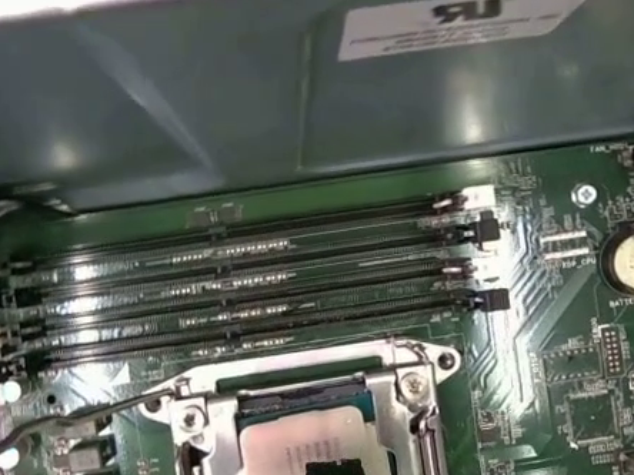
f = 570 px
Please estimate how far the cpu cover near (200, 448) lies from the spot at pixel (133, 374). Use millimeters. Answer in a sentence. The segment joining the cpu cover near (200, 448) and the spot at pixel (133, 374) has a length of 31 millimeters.
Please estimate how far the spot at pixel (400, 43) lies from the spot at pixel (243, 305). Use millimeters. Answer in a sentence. The segment joining the spot at pixel (400, 43) and the spot at pixel (243, 305) has a length of 116 millimeters.
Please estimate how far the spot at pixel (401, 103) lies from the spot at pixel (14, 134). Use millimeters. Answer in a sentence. The segment joining the spot at pixel (401, 103) and the spot at pixel (14, 134) has a length of 70 millimeters.
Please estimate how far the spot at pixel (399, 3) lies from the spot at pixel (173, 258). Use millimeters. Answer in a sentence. The segment joining the spot at pixel (399, 3) and the spot at pixel (173, 258) has a length of 128 millimeters.
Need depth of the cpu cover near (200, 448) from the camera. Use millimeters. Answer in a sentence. From the look of it, the cpu cover near (200, 448) is 172 millimeters from the camera.
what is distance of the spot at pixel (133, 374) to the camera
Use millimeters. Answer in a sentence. The camera depth at the spot at pixel (133, 374) is 176 millimeters.
